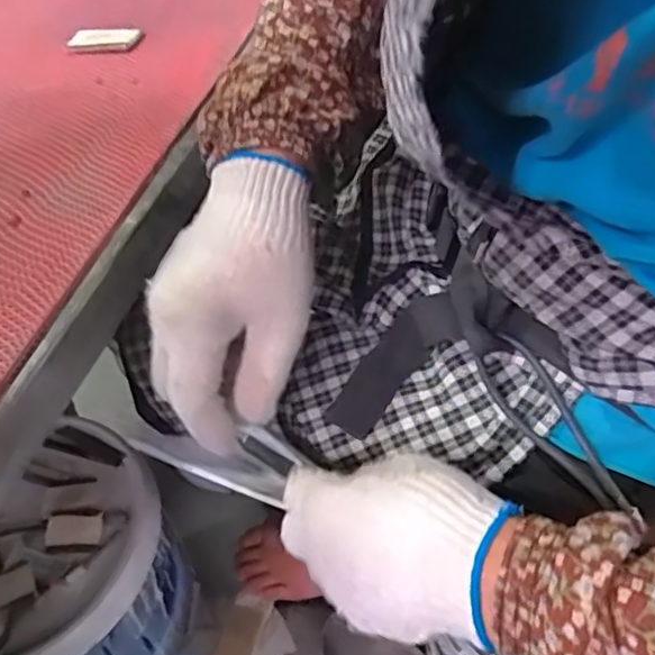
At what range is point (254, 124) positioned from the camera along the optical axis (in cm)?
35.6

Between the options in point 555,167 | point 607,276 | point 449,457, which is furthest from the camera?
point 449,457

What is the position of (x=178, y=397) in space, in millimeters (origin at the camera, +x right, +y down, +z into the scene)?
(-77, 36, 341)

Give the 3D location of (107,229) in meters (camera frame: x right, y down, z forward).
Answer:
(-0.133, -0.059, 0.406)

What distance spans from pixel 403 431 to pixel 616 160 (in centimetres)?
21.0

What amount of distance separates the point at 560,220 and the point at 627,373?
0.08m

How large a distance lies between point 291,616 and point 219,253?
67.8 cm

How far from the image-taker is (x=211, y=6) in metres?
0.67

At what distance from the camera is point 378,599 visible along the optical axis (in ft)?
1.01

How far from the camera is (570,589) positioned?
241mm

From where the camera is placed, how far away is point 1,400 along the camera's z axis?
0.32 m

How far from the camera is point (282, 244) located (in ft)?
1.13

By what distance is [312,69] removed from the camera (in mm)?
362

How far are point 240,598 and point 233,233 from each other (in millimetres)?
541

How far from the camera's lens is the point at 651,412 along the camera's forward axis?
0.33m

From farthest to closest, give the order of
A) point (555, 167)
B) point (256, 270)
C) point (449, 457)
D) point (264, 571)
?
1. point (264, 571)
2. point (449, 457)
3. point (256, 270)
4. point (555, 167)

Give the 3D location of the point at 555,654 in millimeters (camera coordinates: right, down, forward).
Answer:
(84, 120, 240)

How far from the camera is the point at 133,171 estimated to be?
1.461 feet

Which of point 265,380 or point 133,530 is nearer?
point 265,380

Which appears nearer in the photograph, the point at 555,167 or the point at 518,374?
the point at 555,167

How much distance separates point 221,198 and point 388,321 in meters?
0.13

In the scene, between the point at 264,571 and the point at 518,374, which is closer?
the point at 518,374

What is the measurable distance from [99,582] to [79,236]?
38.2 centimetres
